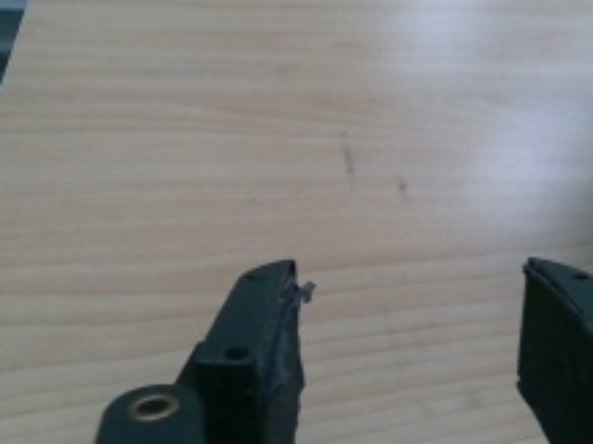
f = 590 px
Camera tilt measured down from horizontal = 44 deg
